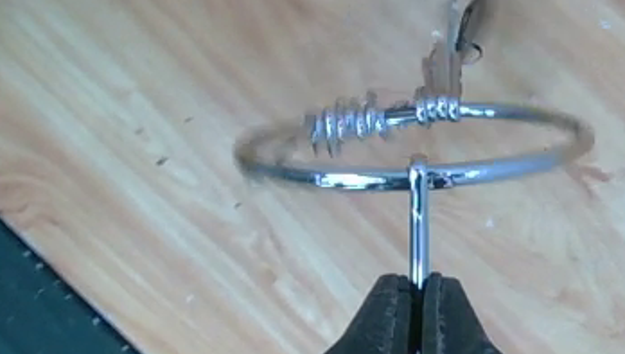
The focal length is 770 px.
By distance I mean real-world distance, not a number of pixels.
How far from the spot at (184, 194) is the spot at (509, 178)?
14.5 cm
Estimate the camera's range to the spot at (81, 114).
36.5 cm
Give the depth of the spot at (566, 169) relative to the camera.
30.7 cm
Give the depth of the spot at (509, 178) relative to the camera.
31.3 cm
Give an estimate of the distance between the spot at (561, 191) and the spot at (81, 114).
21.6 cm
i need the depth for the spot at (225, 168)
34.9 cm
